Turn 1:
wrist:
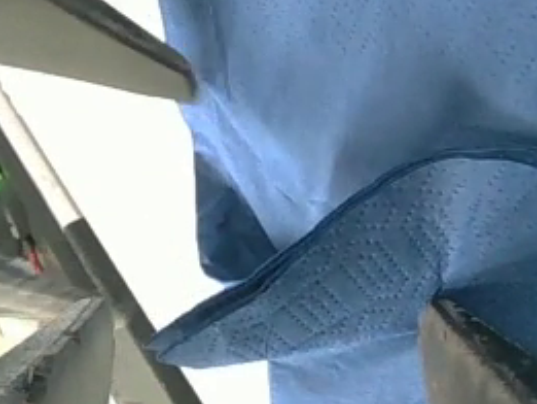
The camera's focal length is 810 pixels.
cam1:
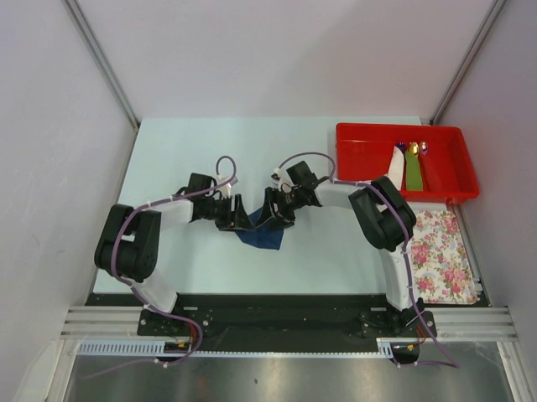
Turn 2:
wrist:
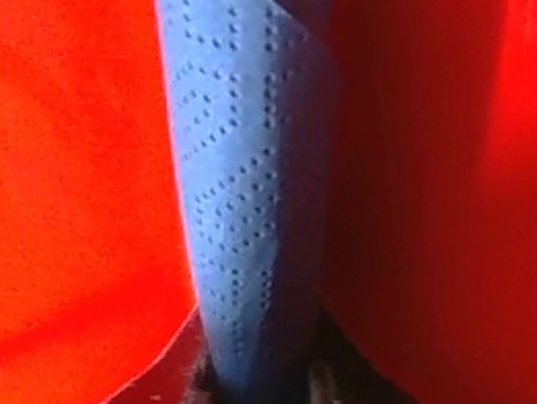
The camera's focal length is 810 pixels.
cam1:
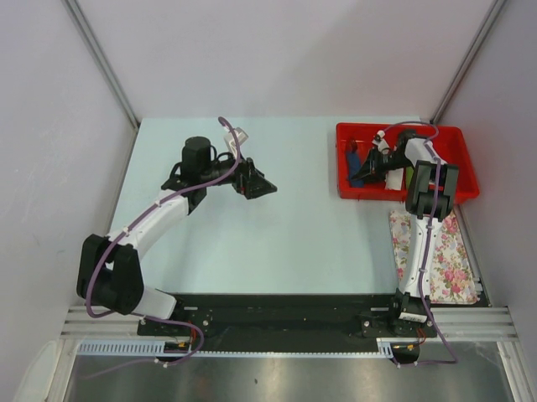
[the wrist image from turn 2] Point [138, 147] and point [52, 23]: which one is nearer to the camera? Point [52, 23].
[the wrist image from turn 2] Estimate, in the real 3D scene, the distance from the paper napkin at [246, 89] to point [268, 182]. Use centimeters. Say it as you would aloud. One centimetre.
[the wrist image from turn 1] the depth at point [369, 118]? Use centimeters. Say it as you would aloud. Fifteen centimetres.
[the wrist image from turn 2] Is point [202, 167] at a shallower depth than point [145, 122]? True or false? True.
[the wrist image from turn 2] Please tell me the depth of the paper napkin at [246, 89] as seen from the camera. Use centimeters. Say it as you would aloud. Eight centimetres.
